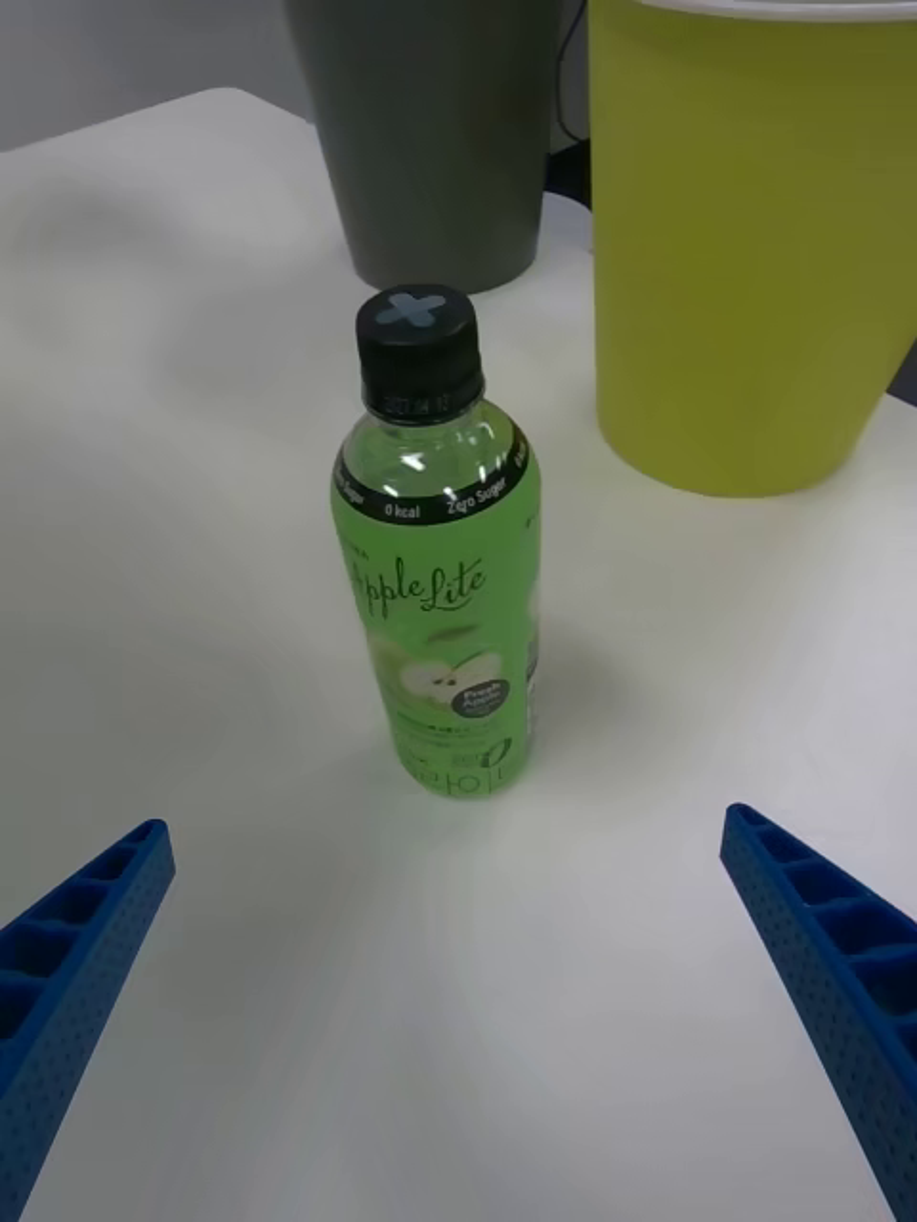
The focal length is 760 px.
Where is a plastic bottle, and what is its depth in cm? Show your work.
Position in the image: (440, 573)
Opposite edges: (339, 540), (539, 540)
Size in the image = 539 − 339 = 200 px
Physical size ≈ 5.9 cm
Depth = focal length × physical size ÷ size in the image = 760 × 5.9 ÷ 200 = 22.4 cm
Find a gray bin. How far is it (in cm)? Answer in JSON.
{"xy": [440, 134], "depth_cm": 48.8}
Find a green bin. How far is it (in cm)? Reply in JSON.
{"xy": [755, 247], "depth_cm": 31.3}
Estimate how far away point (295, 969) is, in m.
0.280
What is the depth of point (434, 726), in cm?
27.7
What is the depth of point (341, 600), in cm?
40.1
